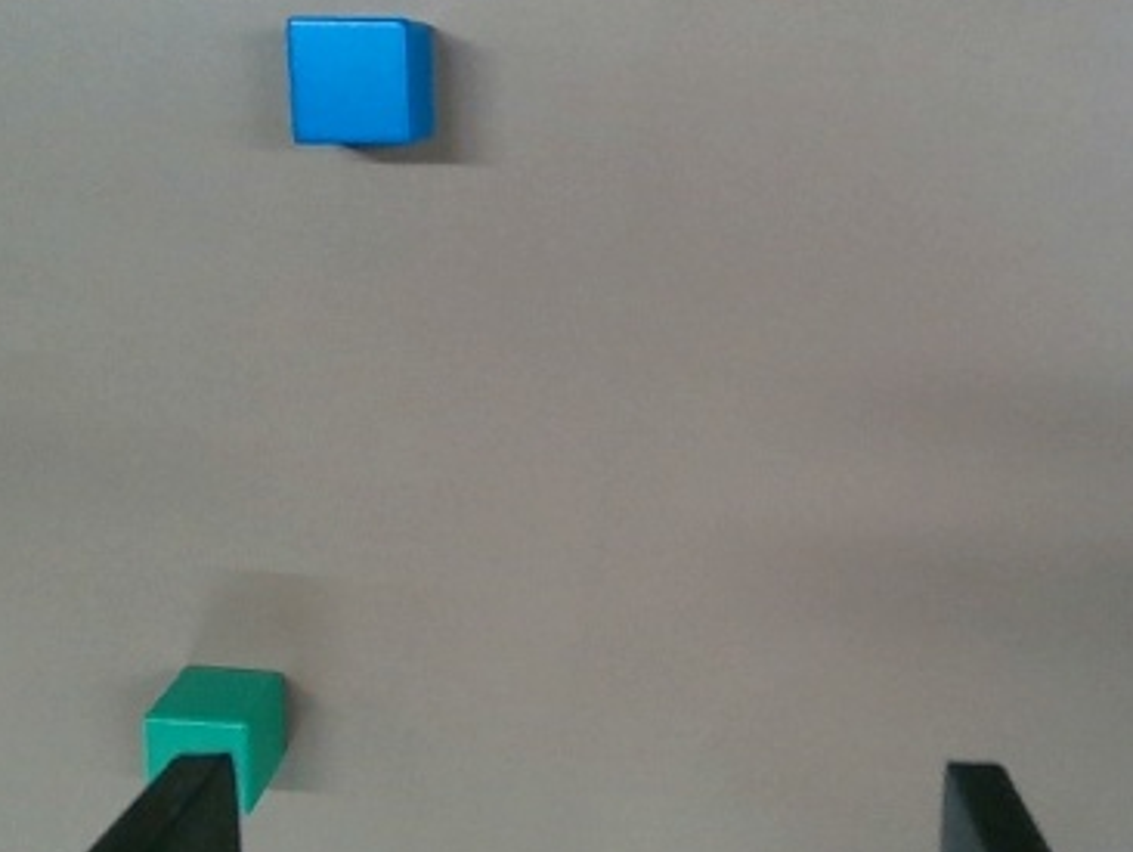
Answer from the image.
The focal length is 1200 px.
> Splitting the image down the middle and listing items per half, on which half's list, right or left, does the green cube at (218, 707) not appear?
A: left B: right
B: right
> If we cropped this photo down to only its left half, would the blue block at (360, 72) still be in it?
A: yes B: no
A: yes
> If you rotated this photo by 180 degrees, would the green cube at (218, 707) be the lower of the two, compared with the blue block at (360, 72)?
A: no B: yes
A: no
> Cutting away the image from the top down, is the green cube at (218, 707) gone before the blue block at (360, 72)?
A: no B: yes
A: no
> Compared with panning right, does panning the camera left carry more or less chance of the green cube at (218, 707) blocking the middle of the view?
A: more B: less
A: more
